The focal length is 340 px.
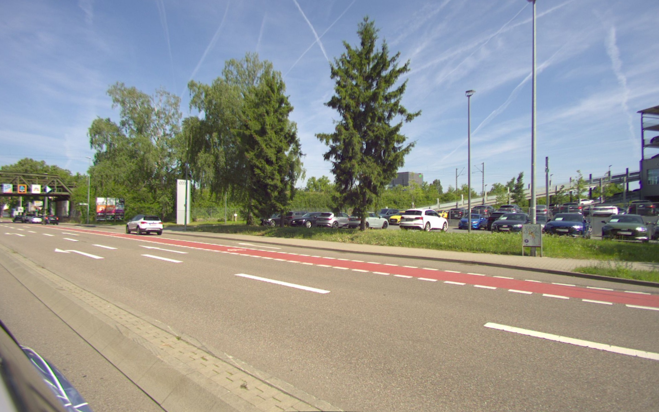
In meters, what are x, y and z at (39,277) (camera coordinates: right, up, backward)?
(-5.79, -1.44, -6.96)

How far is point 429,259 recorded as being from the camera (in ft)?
45.3

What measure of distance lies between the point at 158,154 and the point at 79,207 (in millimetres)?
27175

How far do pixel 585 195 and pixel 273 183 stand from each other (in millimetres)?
36938

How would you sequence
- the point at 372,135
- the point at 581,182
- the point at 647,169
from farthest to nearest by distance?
1. the point at 647,169
2. the point at 581,182
3. the point at 372,135

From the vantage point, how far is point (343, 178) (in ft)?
66.8

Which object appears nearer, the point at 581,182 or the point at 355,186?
the point at 355,186

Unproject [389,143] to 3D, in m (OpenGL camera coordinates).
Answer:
(3.76, 3.47, -19.87)

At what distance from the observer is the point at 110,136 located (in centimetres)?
4537

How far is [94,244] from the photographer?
56.9 feet

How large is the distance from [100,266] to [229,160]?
20.3 metres

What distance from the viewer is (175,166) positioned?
164 ft

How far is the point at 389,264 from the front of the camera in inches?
476

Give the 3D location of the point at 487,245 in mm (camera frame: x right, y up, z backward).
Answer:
(7371, -1817, -15515)

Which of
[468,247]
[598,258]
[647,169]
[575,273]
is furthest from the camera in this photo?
[647,169]

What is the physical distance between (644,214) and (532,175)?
74.7 feet

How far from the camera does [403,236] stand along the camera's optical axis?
1864 cm

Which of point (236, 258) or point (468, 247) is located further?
point (468, 247)

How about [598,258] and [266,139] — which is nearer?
[598,258]

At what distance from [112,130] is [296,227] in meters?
29.4

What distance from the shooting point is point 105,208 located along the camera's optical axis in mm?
53562

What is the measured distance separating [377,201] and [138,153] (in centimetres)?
3608

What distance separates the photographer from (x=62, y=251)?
13937 mm
